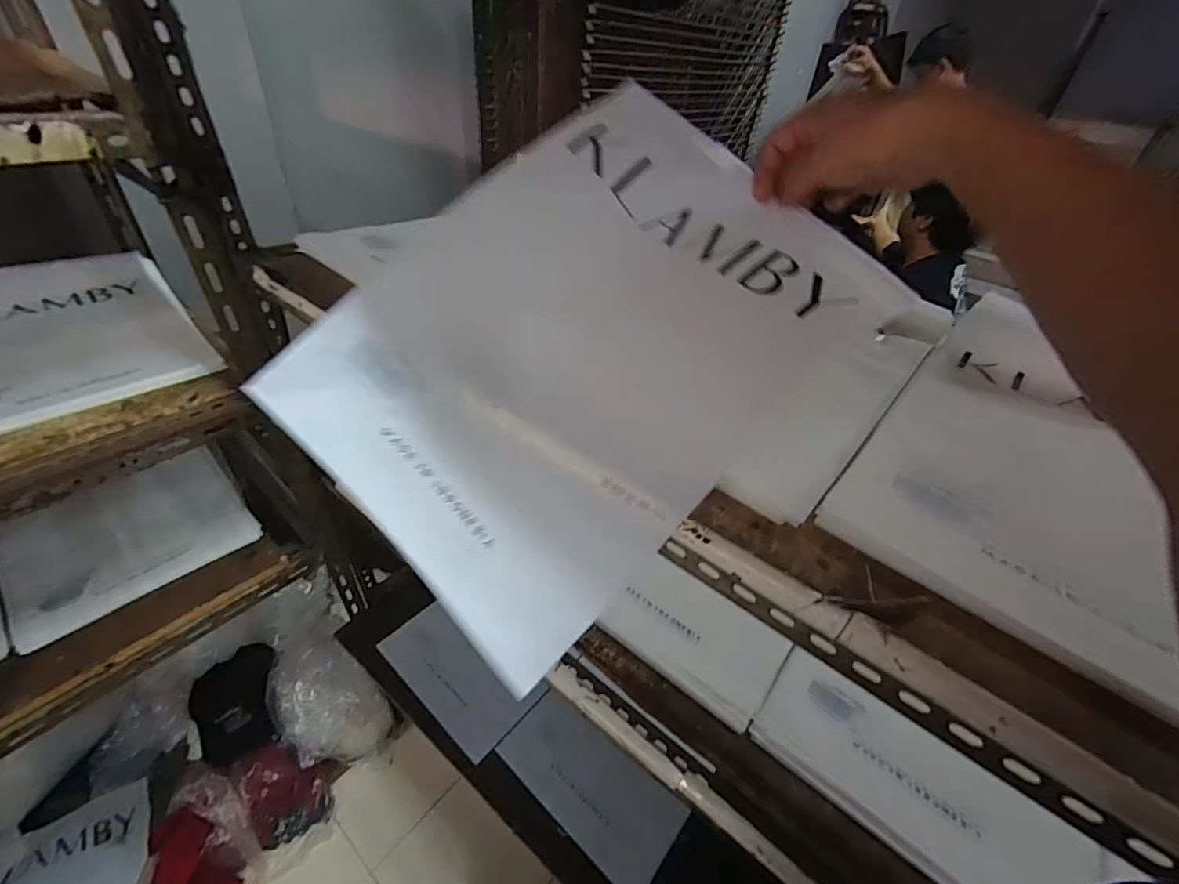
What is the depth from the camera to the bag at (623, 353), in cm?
37.2
